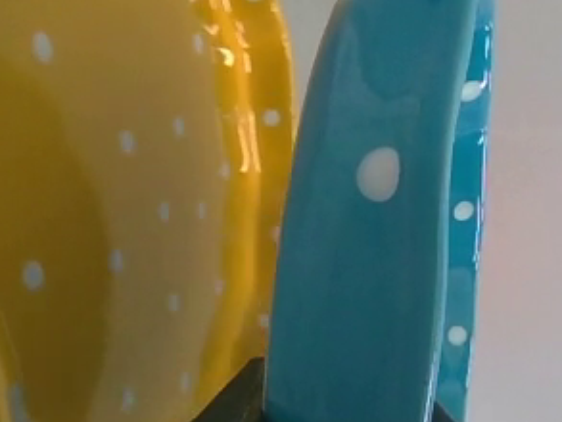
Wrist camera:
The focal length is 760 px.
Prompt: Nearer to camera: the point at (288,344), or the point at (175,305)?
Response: point at (288,344)

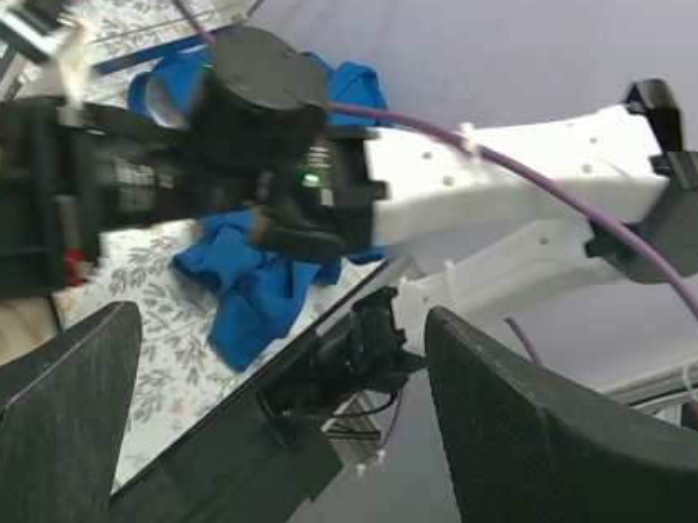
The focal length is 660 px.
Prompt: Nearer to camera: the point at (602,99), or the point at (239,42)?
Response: point at (239,42)

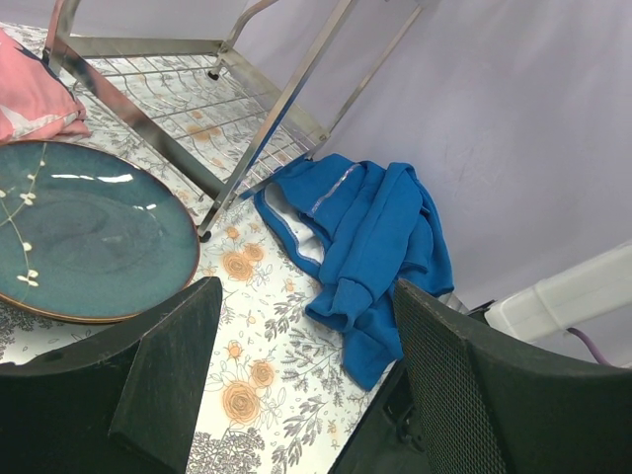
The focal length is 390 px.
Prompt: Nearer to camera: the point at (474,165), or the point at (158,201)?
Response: point at (158,201)

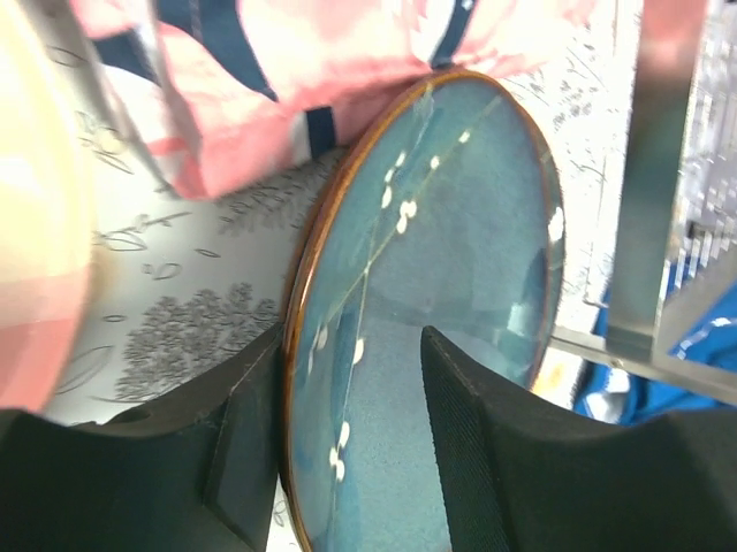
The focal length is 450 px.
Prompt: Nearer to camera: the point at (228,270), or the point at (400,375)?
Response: point at (228,270)

